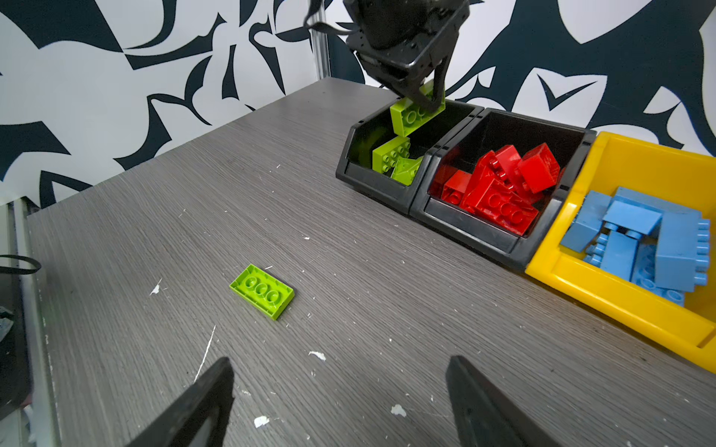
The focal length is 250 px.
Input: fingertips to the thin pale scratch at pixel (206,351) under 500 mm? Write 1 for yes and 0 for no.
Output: 1
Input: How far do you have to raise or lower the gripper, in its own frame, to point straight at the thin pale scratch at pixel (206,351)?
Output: 118 mm down
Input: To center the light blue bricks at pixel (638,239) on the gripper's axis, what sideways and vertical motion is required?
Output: 272 mm right, then 26 mm down
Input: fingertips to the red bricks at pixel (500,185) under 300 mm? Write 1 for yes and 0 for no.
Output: 1
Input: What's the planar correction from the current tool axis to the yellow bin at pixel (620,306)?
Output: 216 mm right, then 52 mm down
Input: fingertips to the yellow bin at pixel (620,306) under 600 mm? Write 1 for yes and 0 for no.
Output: 1
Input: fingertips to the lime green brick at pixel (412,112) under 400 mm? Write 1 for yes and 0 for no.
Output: 1
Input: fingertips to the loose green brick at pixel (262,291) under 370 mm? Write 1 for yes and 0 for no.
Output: 1
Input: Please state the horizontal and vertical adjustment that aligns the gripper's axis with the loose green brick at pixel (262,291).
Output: 82 mm left, then 91 mm down
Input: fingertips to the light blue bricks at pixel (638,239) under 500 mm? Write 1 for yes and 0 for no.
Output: 1
